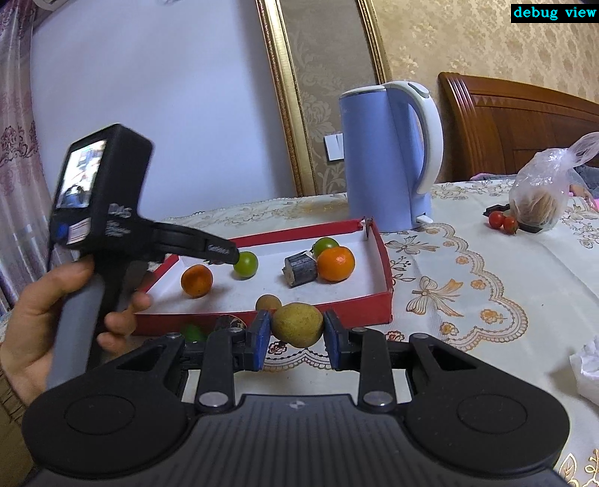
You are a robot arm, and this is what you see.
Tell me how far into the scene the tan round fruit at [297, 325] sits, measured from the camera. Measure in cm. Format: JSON {"result_cm": 13}
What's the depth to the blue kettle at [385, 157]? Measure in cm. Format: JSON {"result_cm": 38}
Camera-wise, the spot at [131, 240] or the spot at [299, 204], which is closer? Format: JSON {"result": "spot at [131, 240]"}
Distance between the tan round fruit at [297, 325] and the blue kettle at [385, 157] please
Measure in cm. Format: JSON {"result_cm": 34}
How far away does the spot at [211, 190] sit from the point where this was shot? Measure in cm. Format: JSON {"result_cm": 106}
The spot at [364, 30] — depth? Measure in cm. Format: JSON {"result_cm": 75}
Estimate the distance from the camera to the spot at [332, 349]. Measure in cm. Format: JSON {"result_cm": 10}
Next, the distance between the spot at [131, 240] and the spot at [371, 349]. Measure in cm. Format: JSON {"result_cm": 14}
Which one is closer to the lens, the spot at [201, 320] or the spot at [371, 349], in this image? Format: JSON {"result": "spot at [371, 349]"}
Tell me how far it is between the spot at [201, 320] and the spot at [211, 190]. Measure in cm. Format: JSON {"result_cm": 89}
